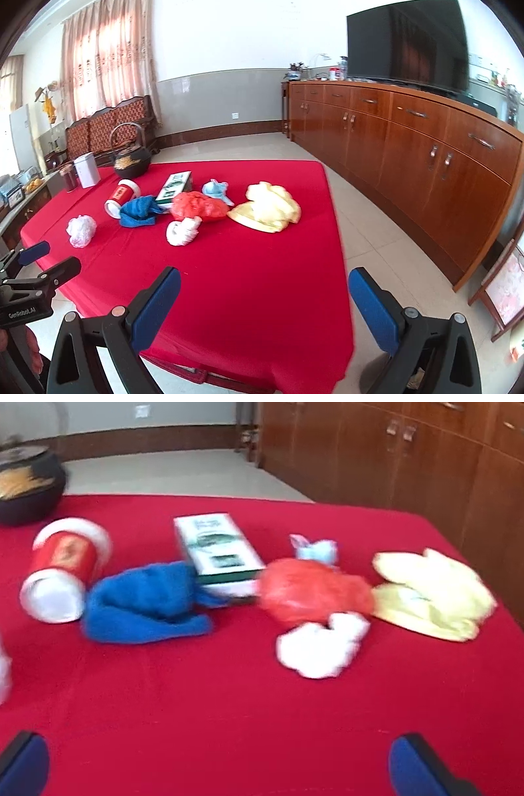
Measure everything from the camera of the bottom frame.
Depth check: which is nearer the camera, the black kettle seen at (x=17, y=484) or the red bag seen at (x=312, y=591)?
The red bag.
distance from camera to the red table seen at (x=226, y=764)? Spell it out.
Twenty-three centimetres.
what's the real distance the black kettle seen at (x=17, y=484) to the red table seen at (x=226, y=764)
Spell it out.
Forty-three centimetres.
